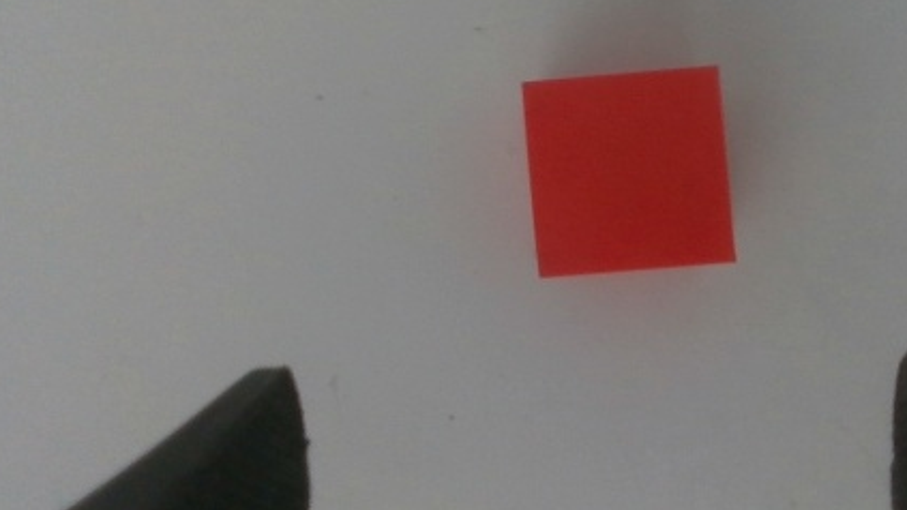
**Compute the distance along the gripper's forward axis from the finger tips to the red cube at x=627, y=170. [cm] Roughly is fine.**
Something like 12 cm.

